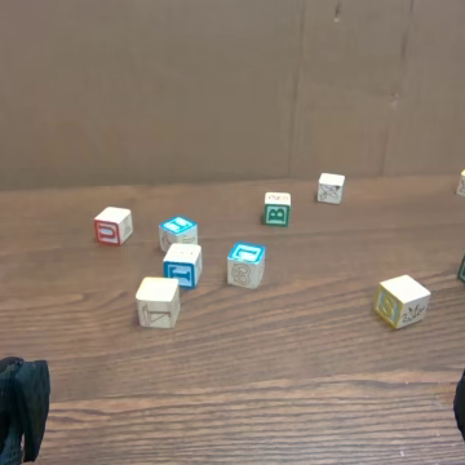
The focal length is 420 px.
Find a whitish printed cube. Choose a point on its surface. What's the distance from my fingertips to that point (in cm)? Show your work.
Where the fingertips would meet: at (230, 382), depth ≈ 9.5 cm
Whitish printed cube: at (402, 301), depth ≈ 33.9 cm
Ahead = object depth − fingertip depth = 33.9 − 9.5 = 24.4 cm
Right of the fingertips ≈ 13.6 cm
Down from the fingertips ≈ 2.1 cm
Total distance = √(ahead² + right² + down²) = √(24.4² + 13.6² + 2.1²) = 28.0 cm
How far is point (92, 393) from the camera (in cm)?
29.2
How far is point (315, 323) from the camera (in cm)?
35.8
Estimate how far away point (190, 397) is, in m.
0.291
